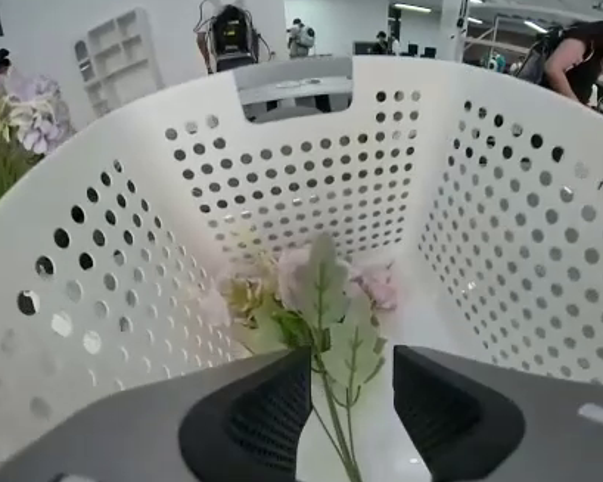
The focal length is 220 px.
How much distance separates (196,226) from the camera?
0.621 ft

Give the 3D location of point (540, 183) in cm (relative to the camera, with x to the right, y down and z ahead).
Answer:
(13.7, -3.5, 8.2)

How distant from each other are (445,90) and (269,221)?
0.188 meters

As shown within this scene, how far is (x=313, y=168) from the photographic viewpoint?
0.572ft

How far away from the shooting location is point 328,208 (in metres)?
0.204

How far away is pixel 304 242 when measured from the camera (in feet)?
0.741

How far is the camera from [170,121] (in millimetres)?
131

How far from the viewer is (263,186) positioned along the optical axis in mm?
177

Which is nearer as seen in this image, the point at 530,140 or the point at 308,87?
the point at 530,140

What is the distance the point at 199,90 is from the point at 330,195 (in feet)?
0.420

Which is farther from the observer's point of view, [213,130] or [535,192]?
[213,130]

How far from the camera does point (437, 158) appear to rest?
17.4 centimetres

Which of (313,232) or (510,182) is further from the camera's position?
(313,232)

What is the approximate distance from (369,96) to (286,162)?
7.9 centimetres

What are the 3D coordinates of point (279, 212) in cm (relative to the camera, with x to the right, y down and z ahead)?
(-2.0, -2.5, 19.7)

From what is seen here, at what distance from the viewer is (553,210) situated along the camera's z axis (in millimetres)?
76

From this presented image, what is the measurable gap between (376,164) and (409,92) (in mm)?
65

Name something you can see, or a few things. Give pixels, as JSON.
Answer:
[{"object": "white basket", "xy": [568, 241]}, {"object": "flowers", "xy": [316, 291]}]
